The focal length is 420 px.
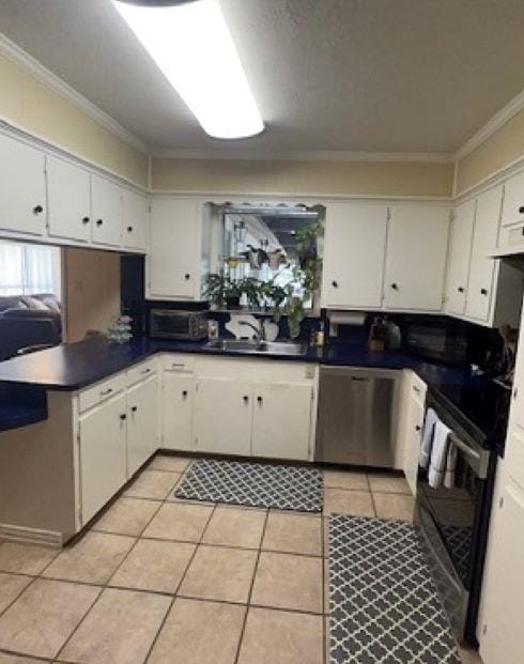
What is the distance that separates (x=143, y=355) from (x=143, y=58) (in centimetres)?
177

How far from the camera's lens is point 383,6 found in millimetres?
1504

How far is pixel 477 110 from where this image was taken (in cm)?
231

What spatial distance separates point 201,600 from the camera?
1.95 meters

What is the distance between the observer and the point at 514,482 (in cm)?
140

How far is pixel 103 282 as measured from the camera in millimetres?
3630

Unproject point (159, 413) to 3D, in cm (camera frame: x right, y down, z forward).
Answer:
(-79, 63, 332)

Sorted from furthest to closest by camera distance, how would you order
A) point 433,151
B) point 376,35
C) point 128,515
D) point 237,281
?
1. point 237,281
2. point 433,151
3. point 128,515
4. point 376,35

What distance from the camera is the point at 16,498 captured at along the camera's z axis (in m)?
2.33

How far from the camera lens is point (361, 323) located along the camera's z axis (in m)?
3.55

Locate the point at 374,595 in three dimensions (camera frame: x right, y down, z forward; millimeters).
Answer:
(540, 1250, 1975)

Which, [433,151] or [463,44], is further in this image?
[433,151]

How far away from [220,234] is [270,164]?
789 mm

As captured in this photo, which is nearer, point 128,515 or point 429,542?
point 429,542

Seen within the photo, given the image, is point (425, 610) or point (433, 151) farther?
point (433, 151)

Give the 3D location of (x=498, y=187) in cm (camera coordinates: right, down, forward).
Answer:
(137, -83, 233)

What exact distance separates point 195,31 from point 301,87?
0.78m

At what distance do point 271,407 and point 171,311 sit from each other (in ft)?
3.74

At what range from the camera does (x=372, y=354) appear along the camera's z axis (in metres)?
3.32

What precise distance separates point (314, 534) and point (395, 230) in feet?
7.46

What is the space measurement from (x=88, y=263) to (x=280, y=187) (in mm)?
1739

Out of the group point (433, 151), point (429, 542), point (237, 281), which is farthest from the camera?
point (237, 281)

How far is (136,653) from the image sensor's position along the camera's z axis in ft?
5.48
